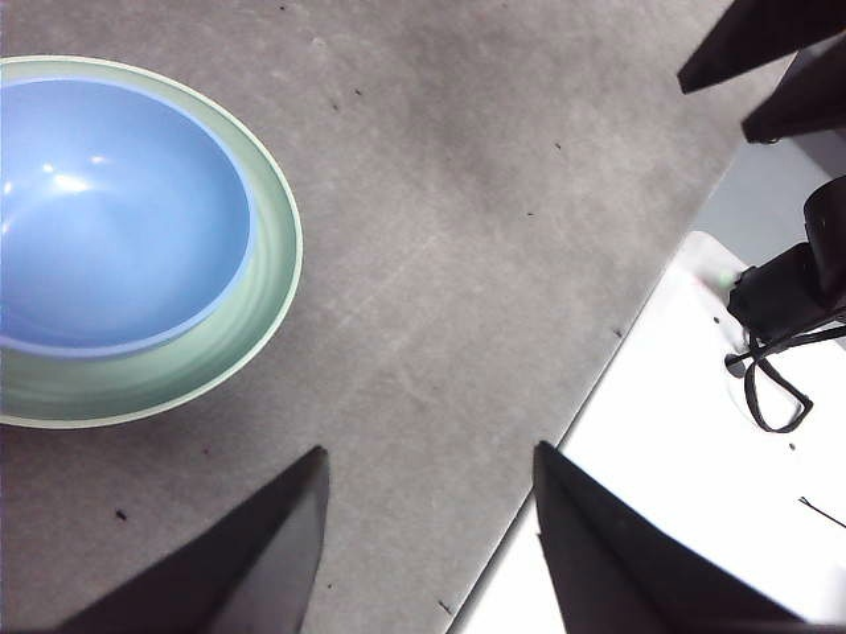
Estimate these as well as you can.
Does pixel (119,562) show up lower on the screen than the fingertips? yes
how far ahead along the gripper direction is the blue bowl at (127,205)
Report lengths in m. 0.185 metres
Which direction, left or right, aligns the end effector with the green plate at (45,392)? left
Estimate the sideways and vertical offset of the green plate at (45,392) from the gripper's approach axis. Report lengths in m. 0.149 metres left, then 0.037 metres down
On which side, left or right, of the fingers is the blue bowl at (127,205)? left
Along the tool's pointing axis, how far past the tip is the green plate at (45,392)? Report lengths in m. 0.101 metres
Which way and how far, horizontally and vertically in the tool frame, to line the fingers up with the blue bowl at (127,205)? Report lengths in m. 0.147 metres left, then 0.020 metres up
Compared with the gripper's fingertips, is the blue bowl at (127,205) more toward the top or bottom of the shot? top
